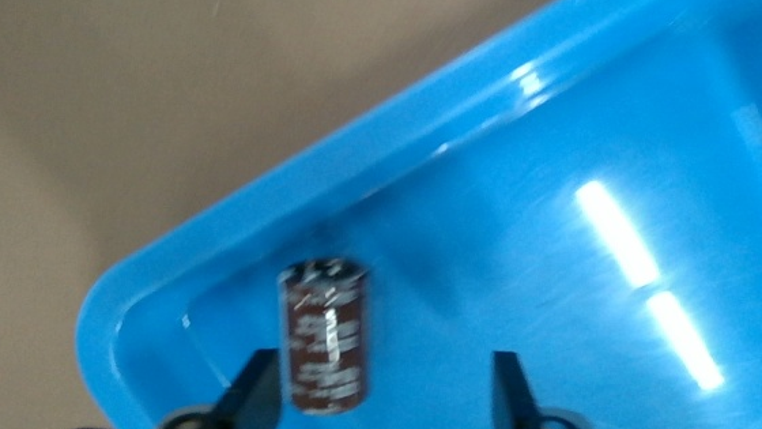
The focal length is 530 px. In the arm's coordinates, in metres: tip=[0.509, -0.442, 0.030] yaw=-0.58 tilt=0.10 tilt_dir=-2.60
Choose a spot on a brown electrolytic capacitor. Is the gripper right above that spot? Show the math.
Brown electrolytic capacitor: at (327, 337)
Going straight down, the gripper lands at: (393, 347)
Offset right in the picture ≈ -0.017 m
Offset up in the picture ≈ 0.020 m
Picture right, in the arm's axes = (cos(yaw), sin(yaw)) = (cos(-0.58), sin(-0.58)) = (0.836, -0.548)
Picture up, in the arm's axes = (-sin(yaw), cos(yaw)) = (0.548, 0.836)
Move = offset right * picture right + offset up * picture up = -0.017 * (0.836, -0.548) + 0.020 * (0.548, 0.836) = (-0.003, 0.026) m
Target = tip + move = (0.509, -0.442) + (-0.003, 0.026) = (0.506, -0.416) m
Length of the move = sqrt((-0.003)^2 + 0.026^2) = 0.026 m
Lined up (within 0.02 m)? 0.026 >= 0.02, so no
